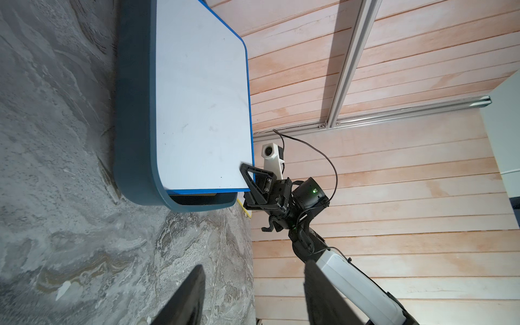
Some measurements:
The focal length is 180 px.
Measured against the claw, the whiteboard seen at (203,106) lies left.
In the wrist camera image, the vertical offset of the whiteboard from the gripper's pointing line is 0.042 m up.
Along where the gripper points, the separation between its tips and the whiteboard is 0.203 m.
